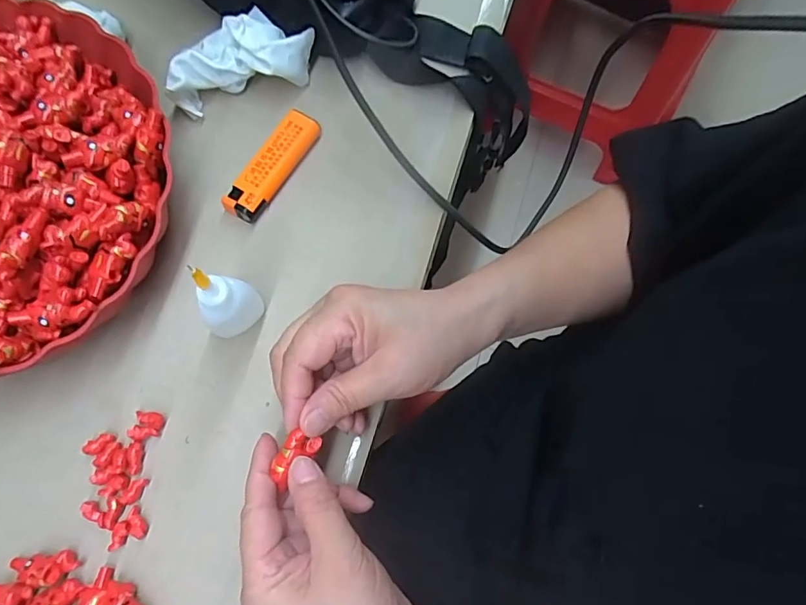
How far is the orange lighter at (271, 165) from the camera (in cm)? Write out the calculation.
Endpoints: (309, 116), (234, 214)
Physical size ≈ 8.0 cm
Size in pixels = √((309 − 234)² + (214 − 116)²) = 123 px
Focal length ≈ 500 px
Depth = focal length × physical size / size in pixels = 500 × 8.0 / 123 = 32.5 cm
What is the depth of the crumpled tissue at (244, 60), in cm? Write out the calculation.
Endpoints: (165, 82), (314, 35)
Physical size ≈ 10.2 cm
Size in pixels = √((314 − 165)² + (82 − 35)²) = 156 px
Depth = focal length × physical size / size in pixels = 500 × 10.2 / 156 = 32.7 cm
